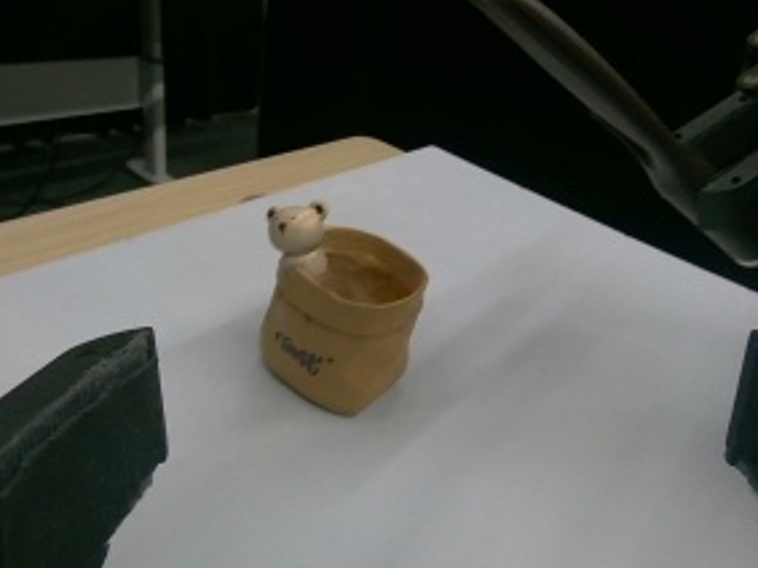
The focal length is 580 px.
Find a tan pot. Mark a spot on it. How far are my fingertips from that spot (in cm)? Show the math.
Where the fingertips would meet: at (443, 349), depth ≈ 11.4 cm
Tan pot: at (341, 317), depth ≈ 28.4 cm
Forward = object depth - fingertip depth = 28.4 - 11.4 = 17.0 cm
Right of the fingertips ≈ -3.5 cm
Down from the fingertips ≈ -0.4 cm
Total distance = √(forward² + right² + down²) = √(17.0² + (-3.5)² + (-0.4)²) = 17.4 cm
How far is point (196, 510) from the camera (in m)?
0.262
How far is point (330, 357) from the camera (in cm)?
29.8
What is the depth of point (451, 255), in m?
0.496
